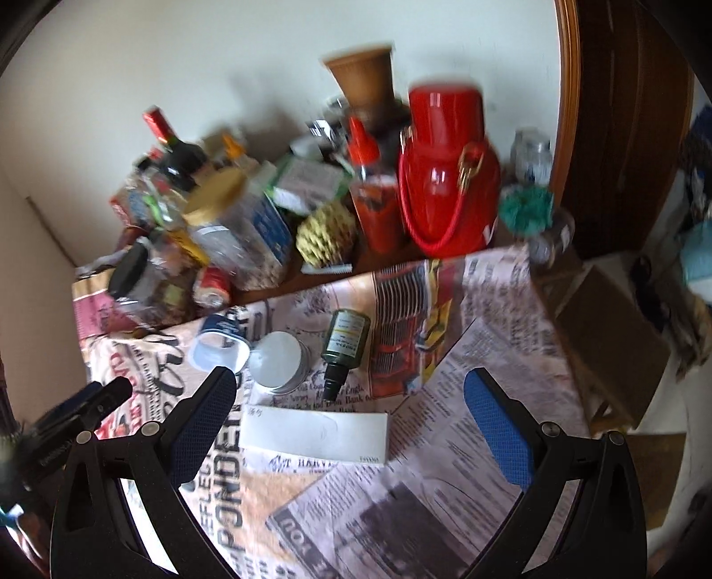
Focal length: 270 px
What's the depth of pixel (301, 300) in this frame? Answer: 33.6 centimetres
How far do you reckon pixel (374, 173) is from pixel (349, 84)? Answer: 10.9 centimetres
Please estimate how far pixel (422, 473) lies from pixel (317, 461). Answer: 10.0 centimetres
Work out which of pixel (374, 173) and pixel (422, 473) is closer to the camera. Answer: Pixel (422, 473)
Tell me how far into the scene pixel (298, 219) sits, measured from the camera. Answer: 38.6 centimetres
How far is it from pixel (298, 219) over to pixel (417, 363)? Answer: 26.1 centimetres
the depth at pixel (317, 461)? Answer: 22.7 centimetres
